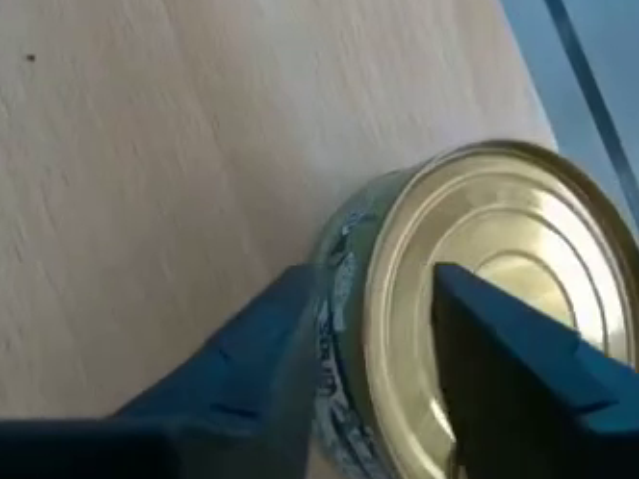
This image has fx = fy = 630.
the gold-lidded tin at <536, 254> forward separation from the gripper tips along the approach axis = 3.1 centimetres
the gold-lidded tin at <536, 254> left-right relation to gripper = Right
